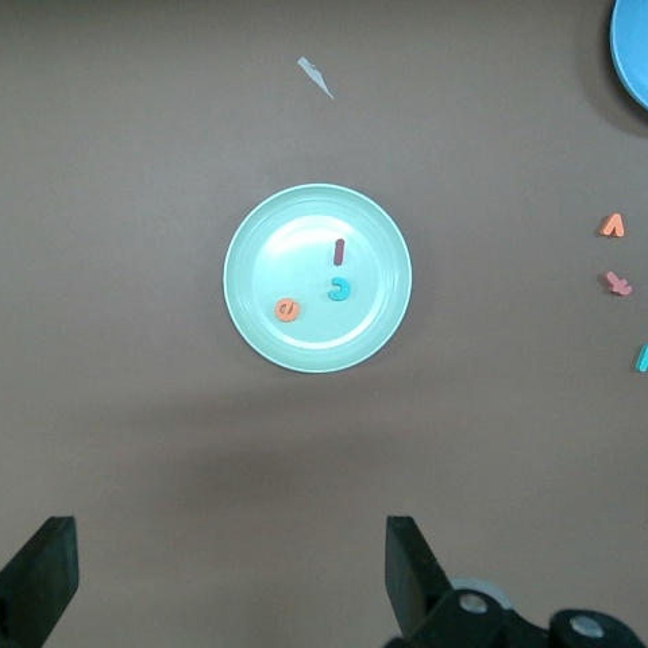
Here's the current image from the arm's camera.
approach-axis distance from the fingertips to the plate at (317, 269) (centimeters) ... 41.1
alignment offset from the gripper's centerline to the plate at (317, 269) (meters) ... right: 0.065 / up: 0.092
